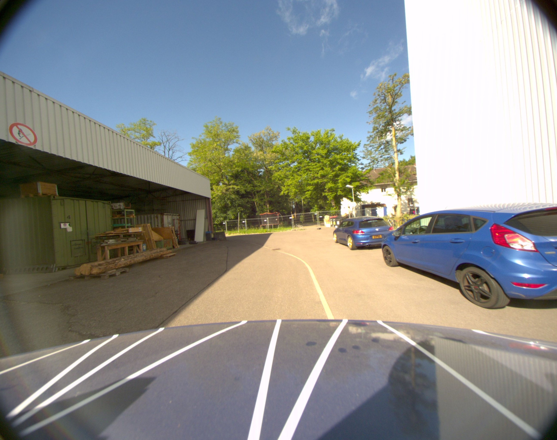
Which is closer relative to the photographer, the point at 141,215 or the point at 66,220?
the point at 66,220

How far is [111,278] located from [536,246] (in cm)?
914

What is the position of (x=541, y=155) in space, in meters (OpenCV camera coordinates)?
(7.41, -1.89, 5.54)

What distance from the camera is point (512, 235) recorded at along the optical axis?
252cm

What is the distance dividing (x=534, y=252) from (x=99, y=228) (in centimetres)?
1346

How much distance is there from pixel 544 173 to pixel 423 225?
497 centimetres

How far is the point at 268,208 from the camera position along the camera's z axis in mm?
37254

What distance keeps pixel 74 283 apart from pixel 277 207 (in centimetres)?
3497

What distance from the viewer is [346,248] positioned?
8.85m

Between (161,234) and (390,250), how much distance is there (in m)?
12.9

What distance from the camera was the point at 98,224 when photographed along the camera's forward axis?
9.17 metres

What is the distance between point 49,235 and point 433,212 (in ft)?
54.5

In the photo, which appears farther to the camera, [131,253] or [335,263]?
[131,253]

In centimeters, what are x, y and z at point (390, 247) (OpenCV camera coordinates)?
(285, 65, 501)

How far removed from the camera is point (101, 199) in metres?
18.2

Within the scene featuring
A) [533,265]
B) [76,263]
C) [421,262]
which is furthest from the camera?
[76,263]

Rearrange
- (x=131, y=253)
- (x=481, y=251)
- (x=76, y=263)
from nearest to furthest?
(x=481, y=251)
(x=76, y=263)
(x=131, y=253)

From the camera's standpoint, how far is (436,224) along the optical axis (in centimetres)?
372

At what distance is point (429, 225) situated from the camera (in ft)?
12.7

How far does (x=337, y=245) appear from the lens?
34.6ft

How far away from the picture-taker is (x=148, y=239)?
10.9 meters

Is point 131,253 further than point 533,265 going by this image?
Yes

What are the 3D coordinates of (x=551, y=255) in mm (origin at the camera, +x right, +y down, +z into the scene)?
(3256, 393, 2344)
